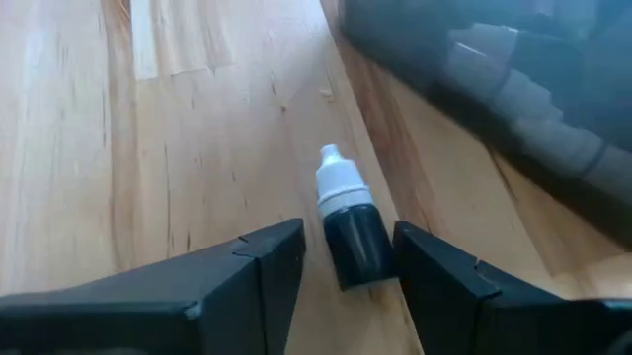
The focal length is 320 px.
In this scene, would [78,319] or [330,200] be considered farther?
[330,200]

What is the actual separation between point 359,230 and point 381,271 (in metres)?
0.01

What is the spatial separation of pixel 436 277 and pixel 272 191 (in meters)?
0.07

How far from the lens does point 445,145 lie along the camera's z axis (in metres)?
0.13

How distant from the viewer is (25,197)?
0.11m

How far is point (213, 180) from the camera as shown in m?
0.12

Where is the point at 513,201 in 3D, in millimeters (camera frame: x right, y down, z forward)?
(72, 9, 119)

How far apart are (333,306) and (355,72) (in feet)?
0.31

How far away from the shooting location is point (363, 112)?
5.19 inches

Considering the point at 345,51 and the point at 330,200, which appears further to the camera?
the point at 345,51

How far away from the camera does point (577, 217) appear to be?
0.387 feet

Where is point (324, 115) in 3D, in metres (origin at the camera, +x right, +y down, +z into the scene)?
(0.001, -0.025, 0.130)

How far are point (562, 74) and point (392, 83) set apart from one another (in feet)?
0.20

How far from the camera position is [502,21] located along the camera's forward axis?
0.407 ft

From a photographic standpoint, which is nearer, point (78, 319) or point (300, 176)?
point (78, 319)

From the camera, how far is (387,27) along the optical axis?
12.8 centimetres

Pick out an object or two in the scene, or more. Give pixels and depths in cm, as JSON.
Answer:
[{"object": "table", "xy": [178, 148], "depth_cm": 12.3}]

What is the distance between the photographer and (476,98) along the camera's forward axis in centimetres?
11.9
